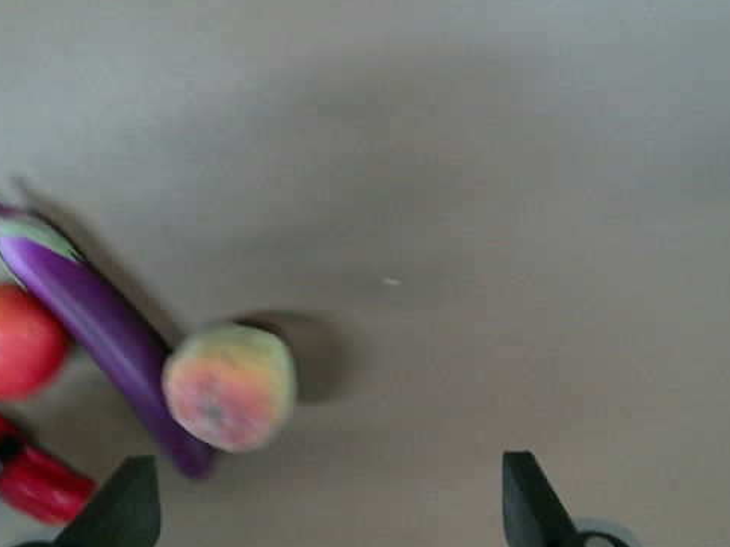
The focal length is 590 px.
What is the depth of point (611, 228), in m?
0.33
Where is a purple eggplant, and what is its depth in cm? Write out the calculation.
Location: (38, 256)
Opposite edges: (76, 340), (124, 299)
Size in pixels = √((124 - 76)² + (340 - 299)²) = 63 px
Real size ≈ 3.9 cm
Depth = focal length × real size / size in pixels = 590 × 3.9 / 63 = 36.5 cm
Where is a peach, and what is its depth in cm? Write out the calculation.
Location: (230, 377)
Opposite edges: (203, 438), (258, 329)
Size in pixels = √((258 - 203)² + (438 - 329)²) = 122 px
Real size ≈ 7.4 cm
Depth = focal length × real size / size in pixels = 590 × 7.4 / 122 = 35.8 cm
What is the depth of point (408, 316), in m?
0.37
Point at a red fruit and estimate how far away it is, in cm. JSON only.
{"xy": [0, 343], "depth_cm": 36.7}
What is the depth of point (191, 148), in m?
0.36
